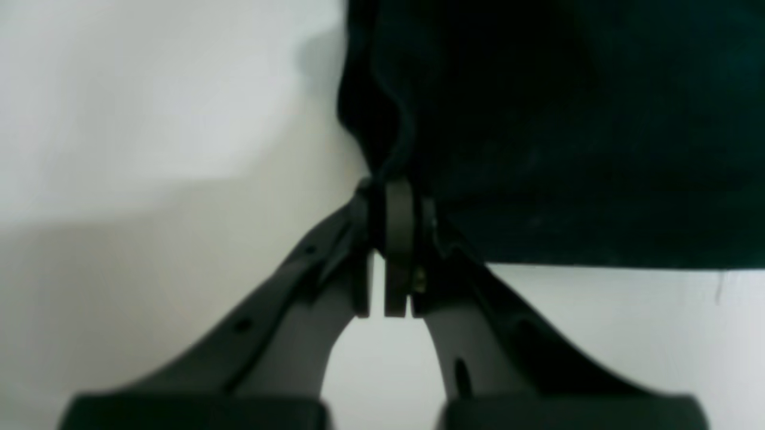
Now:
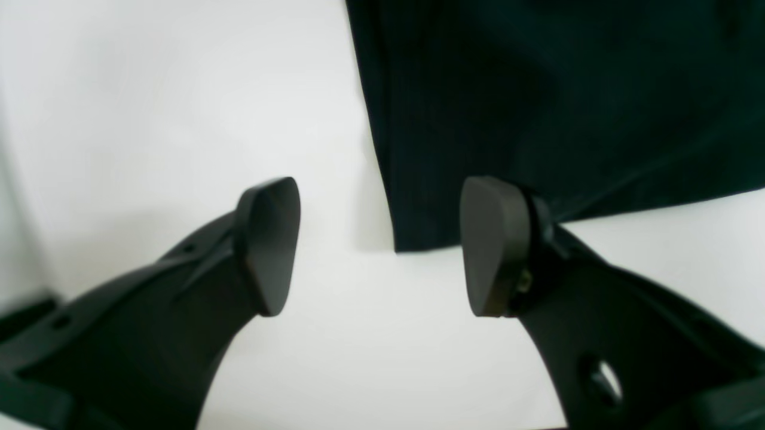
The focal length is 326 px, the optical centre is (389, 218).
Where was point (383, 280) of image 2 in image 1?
out of view
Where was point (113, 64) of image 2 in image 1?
out of view
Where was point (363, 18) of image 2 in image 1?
[371, 94]
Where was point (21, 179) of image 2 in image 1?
out of view
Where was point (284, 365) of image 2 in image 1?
out of view
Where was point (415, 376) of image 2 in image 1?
out of view
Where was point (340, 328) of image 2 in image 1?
out of view
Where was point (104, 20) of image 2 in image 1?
out of view
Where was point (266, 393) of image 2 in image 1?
out of view
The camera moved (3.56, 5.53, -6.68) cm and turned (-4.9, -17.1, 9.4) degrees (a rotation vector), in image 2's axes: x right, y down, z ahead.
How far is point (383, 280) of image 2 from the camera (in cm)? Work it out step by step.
Match in image 1: out of view, so can't triangulate
Estimated depth ≈ 21.2 cm
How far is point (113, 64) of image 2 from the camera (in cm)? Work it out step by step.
Match in image 1: out of view, so can't triangulate
Estimated depth ≈ 22.0 cm
